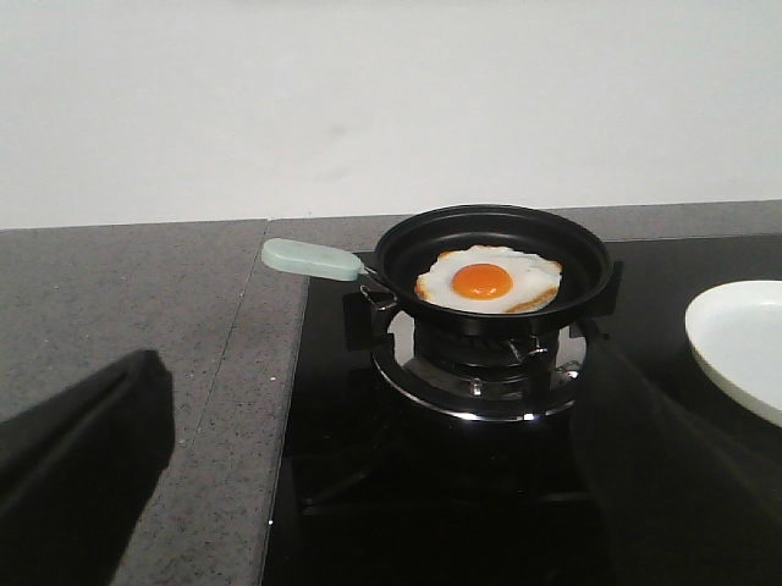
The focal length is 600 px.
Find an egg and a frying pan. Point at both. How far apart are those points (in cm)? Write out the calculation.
Egg: pixel (479, 280), depth ≈ 41.7 cm
Frying pan: pixel (408, 249), depth ≈ 47.8 cm
Gap in the image plane ≈ 5.3 cm
Depth gap = 47.8 − 41.7 = 6.1 cm
Total distance = √(gap in the image plane² + depth gap²) = √(5.3² + 6.1²) = 8.1 cm
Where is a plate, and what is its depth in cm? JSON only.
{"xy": [734, 318], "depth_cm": 48.4}
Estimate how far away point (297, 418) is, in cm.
41.1
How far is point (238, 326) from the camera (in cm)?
51.8
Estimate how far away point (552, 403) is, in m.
0.41
